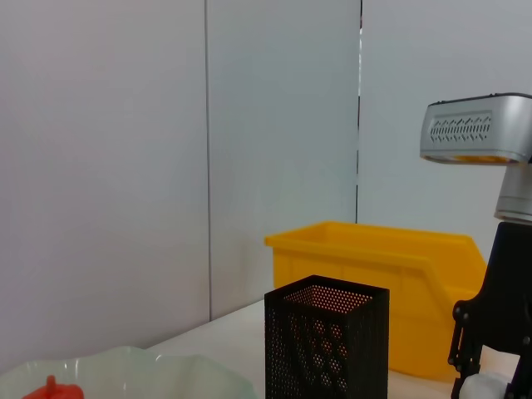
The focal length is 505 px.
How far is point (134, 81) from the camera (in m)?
0.508
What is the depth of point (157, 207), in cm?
55.0
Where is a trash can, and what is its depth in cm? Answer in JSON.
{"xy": [390, 275], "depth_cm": 48.0}
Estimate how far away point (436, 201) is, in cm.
88.5
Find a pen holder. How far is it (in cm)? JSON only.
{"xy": [326, 344], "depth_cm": 35.6}
